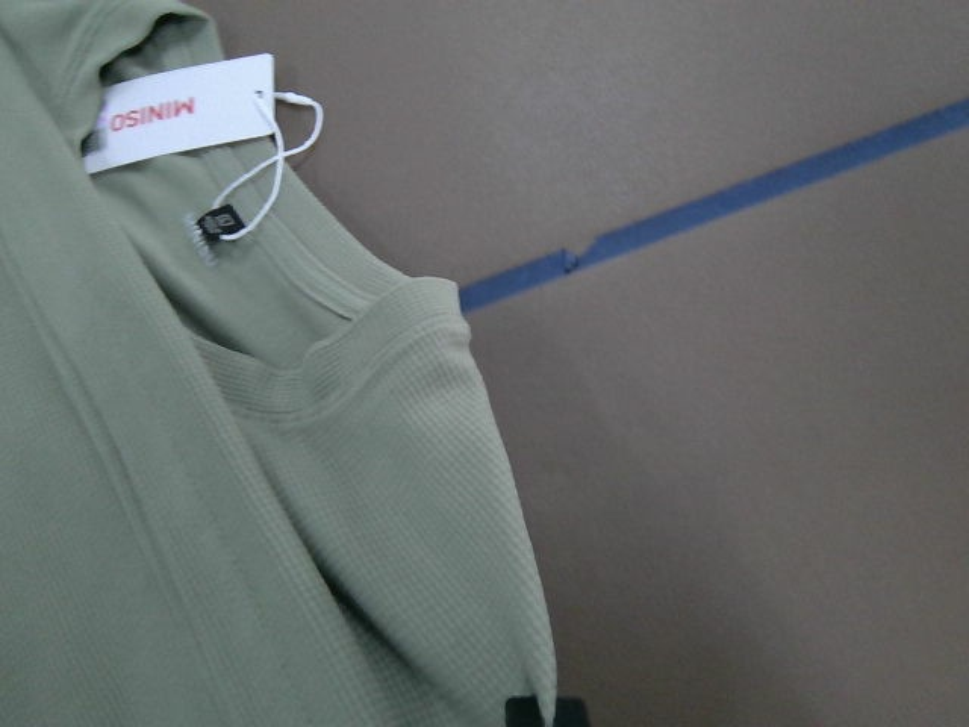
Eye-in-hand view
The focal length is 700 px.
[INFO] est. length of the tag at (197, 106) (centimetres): 8
